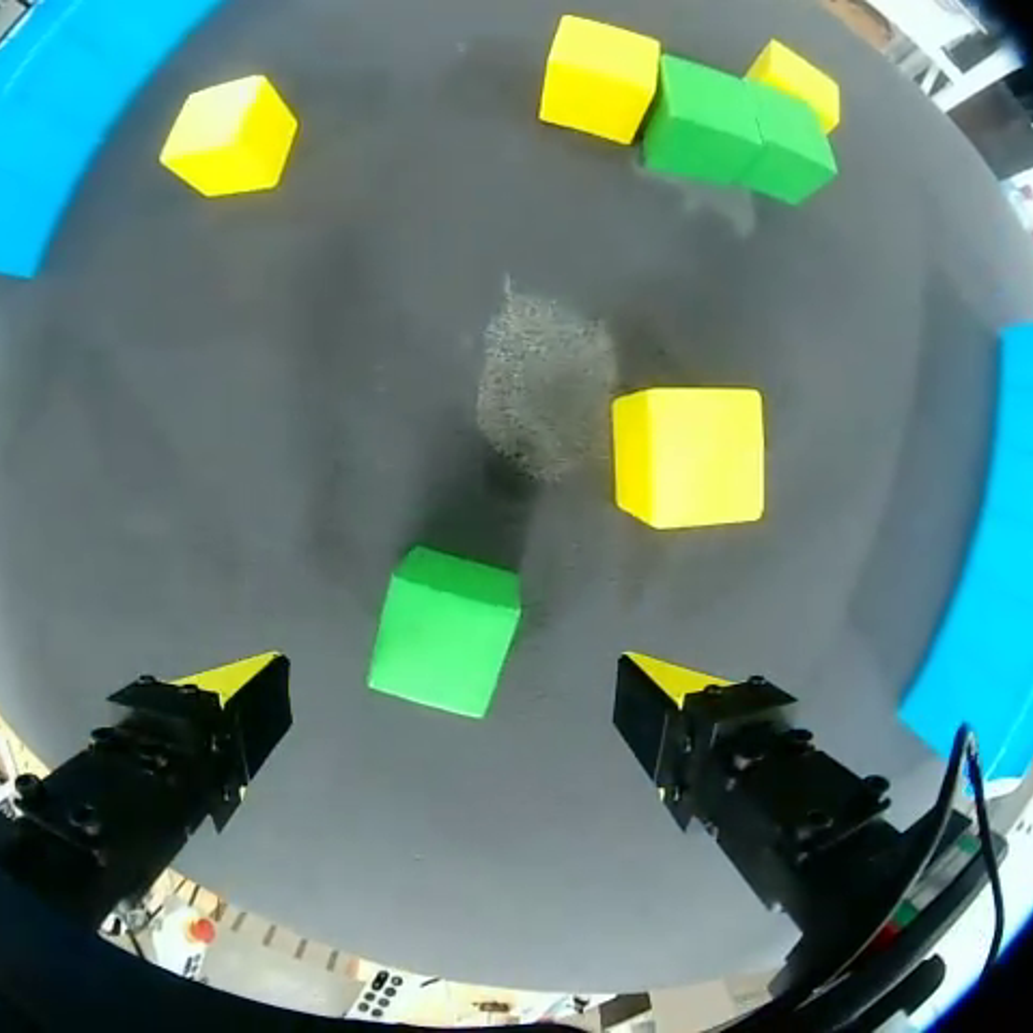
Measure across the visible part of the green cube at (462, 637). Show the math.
True size ≈ 2.8 cm
Endpoints: (379, 613), (508, 650)
Size in the image = √((508 - 379)² + (650 - 613)²) = 134 px
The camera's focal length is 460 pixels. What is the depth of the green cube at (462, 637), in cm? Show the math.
Distance from the camera = focal length × true size / size in the image = 460 × 2.8 / 134 = 9.6 cm
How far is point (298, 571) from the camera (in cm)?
12.3
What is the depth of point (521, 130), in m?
0.10
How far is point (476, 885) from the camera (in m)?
0.14
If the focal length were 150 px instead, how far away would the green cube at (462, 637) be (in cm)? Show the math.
Distance from the camera = focal length × true size / size in the image = 150 × 2.8 / 134 = 3.1 cm
